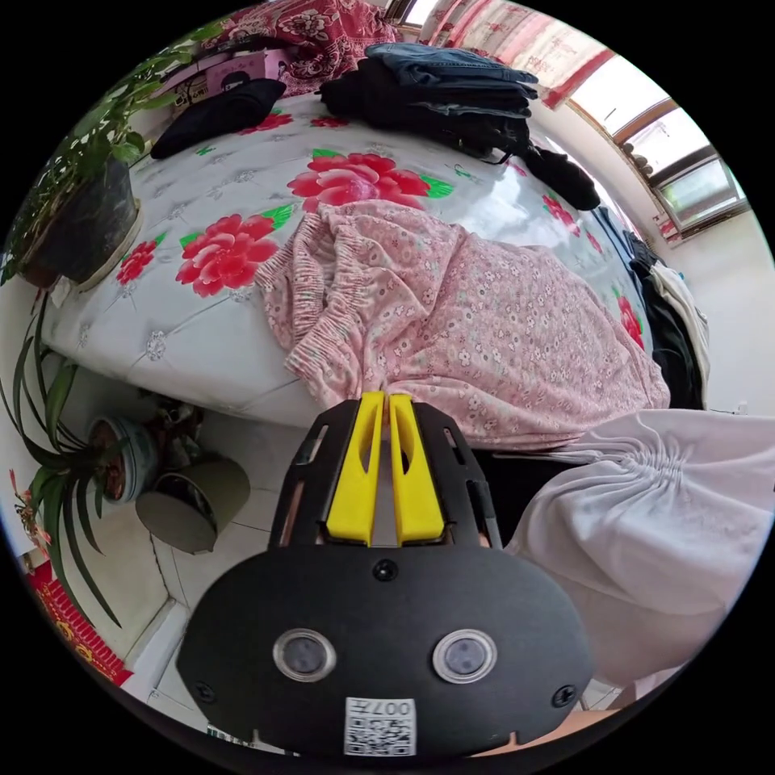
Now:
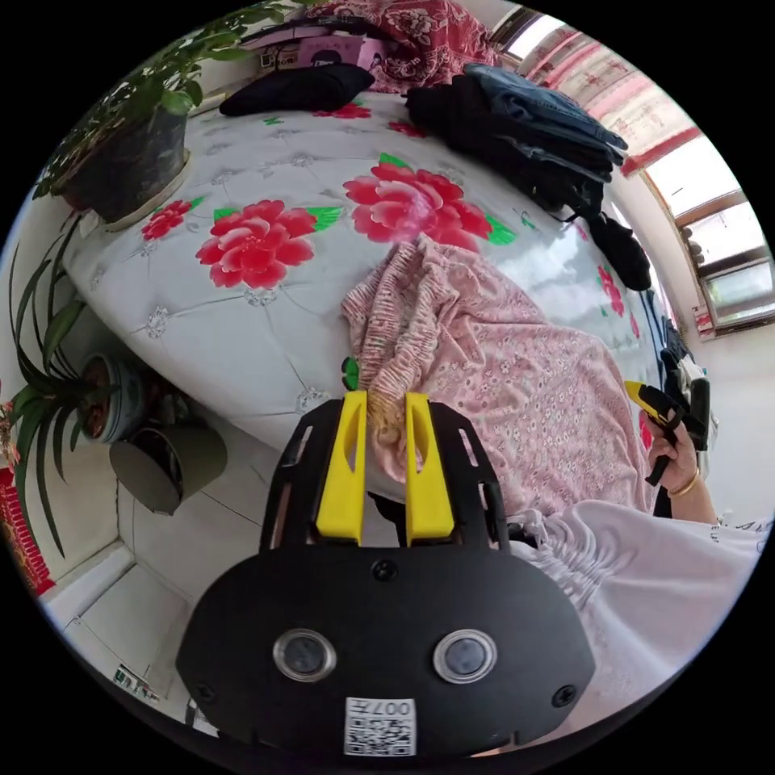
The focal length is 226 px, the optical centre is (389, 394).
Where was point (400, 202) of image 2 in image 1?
[341, 185]
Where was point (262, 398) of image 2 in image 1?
[268, 375]
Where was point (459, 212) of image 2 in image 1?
[396, 180]
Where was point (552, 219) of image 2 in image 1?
[486, 165]
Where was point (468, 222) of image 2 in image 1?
[406, 186]
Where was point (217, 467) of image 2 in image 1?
[242, 494]
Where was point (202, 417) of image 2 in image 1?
[213, 451]
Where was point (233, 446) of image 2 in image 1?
[252, 466]
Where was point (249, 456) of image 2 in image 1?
[268, 473]
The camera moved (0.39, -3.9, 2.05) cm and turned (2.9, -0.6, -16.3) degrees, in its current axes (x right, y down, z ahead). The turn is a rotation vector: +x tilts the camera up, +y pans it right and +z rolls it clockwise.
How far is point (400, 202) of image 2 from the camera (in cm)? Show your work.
Same point in image 1: (341, 185)
Lens distortion: too large to triangulate
Depth by eye ≈ 21.2 cm
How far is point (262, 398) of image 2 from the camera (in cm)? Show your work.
Same point in image 1: (268, 375)
Lens distortion: too large to triangulate
Depth by eye ≈ 16.3 cm
